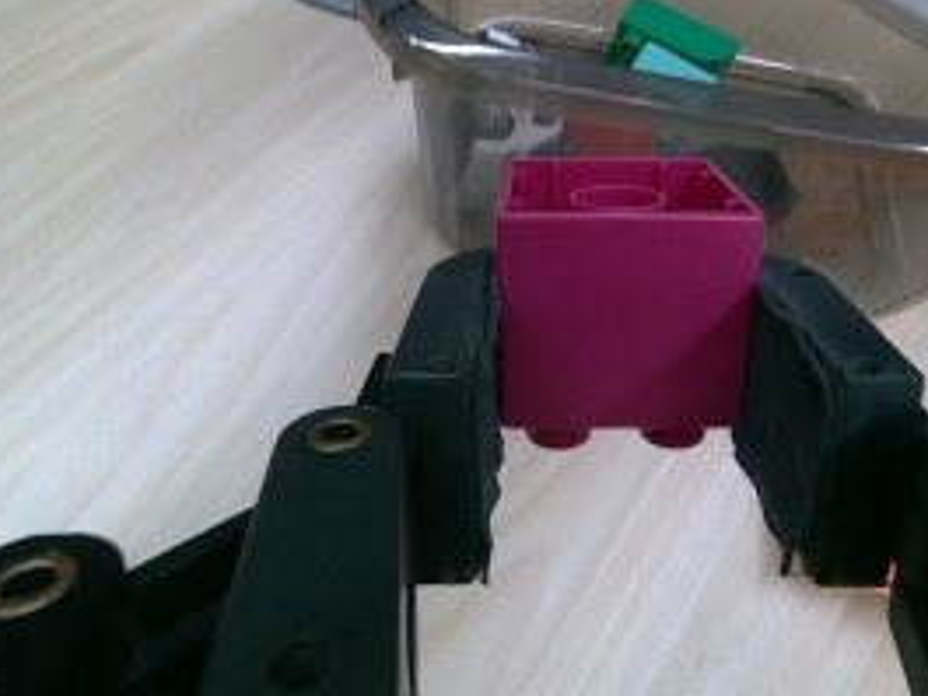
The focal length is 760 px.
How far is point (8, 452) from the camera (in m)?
0.23
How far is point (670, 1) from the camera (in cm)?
36.4
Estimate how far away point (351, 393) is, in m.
0.26
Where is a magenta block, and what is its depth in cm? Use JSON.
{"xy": [628, 232], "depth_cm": 9.2}
